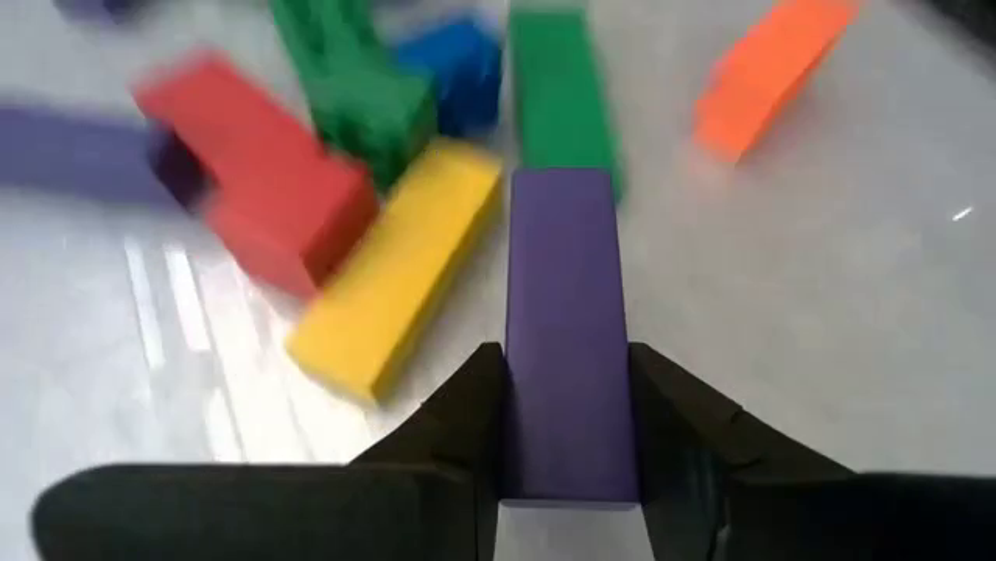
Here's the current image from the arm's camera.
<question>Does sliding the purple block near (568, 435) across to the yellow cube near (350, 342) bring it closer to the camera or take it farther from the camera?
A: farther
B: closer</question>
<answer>A</answer>
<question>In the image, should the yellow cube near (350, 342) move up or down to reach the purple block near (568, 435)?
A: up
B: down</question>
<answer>B</answer>
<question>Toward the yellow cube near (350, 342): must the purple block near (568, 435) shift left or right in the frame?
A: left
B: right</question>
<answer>A</answer>
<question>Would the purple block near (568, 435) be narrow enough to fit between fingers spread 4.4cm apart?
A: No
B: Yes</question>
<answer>B</answer>
